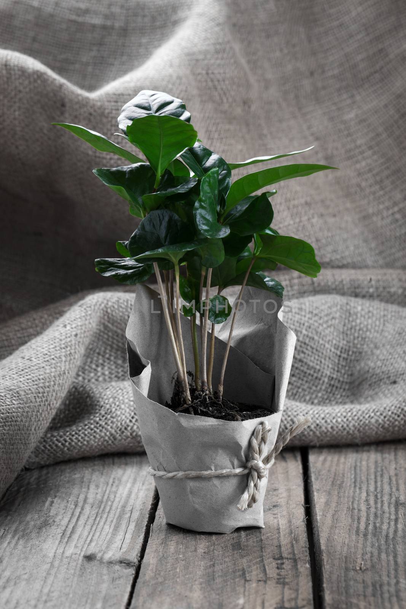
Find the distance between the knotted rope at x=251, y=464 and the camera. [cm] About 61.5 centimeters
Which of point x=65, y=360 and the paper wrapper is at the front, depth-wise? The paper wrapper
Judging from the image, how far is the plant stem at x=231, y=332 from point x=74, y=496 (cm)? About 17.2 centimeters
